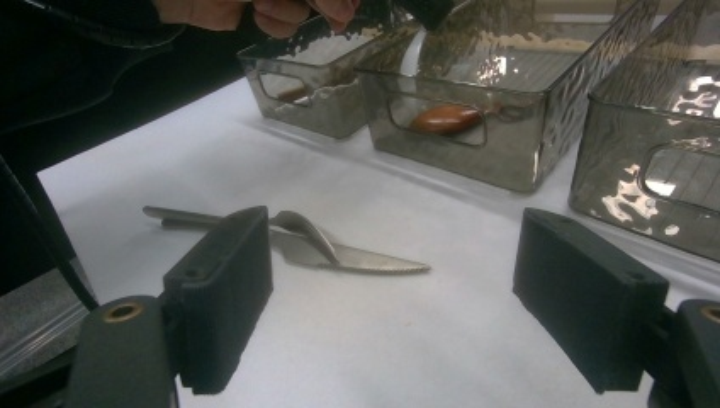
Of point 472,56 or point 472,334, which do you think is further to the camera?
point 472,56

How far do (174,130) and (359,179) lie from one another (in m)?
0.300

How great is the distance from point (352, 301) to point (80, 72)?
0.227 meters

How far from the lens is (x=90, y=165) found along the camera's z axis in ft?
1.444

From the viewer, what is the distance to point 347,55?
12.91 inches

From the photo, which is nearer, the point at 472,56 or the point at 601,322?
the point at 601,322

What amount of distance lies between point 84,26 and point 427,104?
0.222 m

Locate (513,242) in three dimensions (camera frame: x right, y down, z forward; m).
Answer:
(0.096, 0.024, 0.229)

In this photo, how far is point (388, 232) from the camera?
25.7 cm

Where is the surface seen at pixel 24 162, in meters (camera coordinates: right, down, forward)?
(-1.007, -0.125, 1.102)

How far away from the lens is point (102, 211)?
1.173ft

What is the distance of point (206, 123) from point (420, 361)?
1.341 feet

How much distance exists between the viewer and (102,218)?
347 mm

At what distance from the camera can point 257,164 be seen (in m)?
0.367

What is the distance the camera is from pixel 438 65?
1.279ft

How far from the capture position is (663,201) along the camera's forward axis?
0.625 feet

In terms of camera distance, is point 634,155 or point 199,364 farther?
point 634,155
